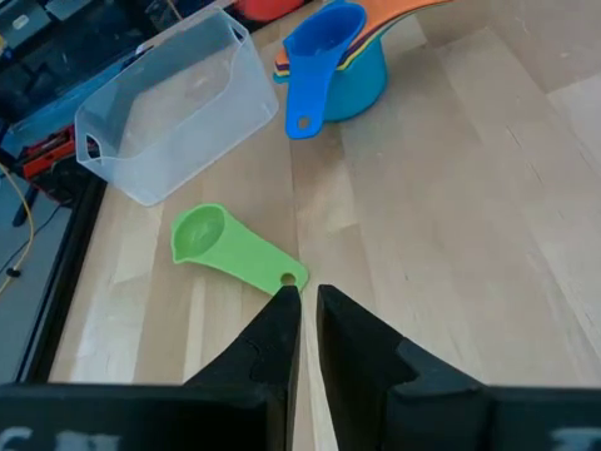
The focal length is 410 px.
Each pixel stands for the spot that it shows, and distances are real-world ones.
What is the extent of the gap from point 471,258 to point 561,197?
0.061 m

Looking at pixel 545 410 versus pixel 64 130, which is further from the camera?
pixel 64 130

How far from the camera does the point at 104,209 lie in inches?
17.60

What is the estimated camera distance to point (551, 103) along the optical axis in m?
0.282

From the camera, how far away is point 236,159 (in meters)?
0.393

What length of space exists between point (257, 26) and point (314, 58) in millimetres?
270

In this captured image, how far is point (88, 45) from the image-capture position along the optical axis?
9.729ft

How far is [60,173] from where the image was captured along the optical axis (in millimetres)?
1954

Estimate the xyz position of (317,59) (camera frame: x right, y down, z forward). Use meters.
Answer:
(0.012, -0.125, 0.308)

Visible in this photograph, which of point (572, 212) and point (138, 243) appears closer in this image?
point (572, 212)

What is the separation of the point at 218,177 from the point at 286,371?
1.126 ft

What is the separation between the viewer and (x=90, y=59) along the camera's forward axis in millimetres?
3033

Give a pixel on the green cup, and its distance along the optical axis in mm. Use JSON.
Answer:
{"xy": [227, 246], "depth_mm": 295}

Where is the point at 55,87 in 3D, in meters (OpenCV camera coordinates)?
(-2.017, -1.141, 3.177)

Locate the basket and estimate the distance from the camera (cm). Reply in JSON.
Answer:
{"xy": [177, 107], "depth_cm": 51.5}

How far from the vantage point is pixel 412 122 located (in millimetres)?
324

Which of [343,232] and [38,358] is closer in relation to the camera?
[343,232]

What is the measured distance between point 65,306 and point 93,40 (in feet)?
10.648

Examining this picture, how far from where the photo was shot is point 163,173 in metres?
0.391
